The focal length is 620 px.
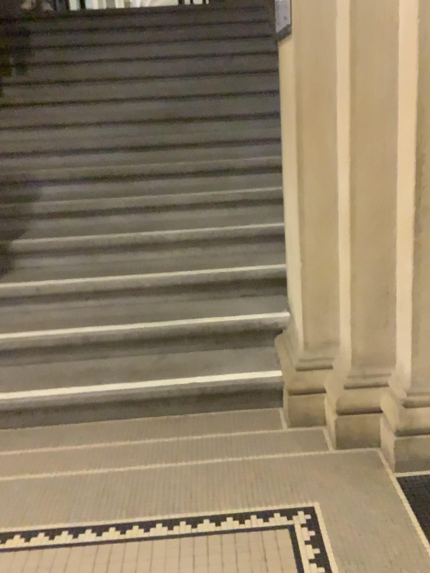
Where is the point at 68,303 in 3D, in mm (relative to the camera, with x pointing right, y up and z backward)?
(-759, -89, -3257)

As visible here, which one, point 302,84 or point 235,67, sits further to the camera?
point 235,67

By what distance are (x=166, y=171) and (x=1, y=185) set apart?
3.49 feet

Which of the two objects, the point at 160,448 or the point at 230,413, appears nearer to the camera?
the point at 160,448

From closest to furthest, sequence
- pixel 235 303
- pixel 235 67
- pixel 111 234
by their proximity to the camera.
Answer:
pixel 235 303, pixel 111 234, pixel 235 67

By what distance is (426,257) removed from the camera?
7.06ft

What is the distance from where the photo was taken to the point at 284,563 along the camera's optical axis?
1913 mm

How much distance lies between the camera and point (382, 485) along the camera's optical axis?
2.24 metres

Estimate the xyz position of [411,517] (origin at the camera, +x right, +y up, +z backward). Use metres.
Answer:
(0.64, -0.75, -2.06)

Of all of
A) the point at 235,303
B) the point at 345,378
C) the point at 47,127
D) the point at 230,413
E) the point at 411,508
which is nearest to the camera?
the point at 411,508

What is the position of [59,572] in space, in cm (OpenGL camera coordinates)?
(-47, -87, -197)

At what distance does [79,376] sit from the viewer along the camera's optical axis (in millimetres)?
2905

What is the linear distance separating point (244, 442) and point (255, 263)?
114 cm

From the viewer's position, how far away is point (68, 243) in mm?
3612

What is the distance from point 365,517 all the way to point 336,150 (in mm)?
1305

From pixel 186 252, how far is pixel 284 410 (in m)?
1.21

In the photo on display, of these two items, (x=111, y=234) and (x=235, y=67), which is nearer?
(x=111, y=234)

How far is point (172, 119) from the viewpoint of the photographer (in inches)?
176

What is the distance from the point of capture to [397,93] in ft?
6.79

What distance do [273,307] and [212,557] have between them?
1419 mm

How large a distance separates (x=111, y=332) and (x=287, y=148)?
1.24 m

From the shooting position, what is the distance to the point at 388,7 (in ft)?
6.78

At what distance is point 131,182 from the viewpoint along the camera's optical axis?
13.1 ft
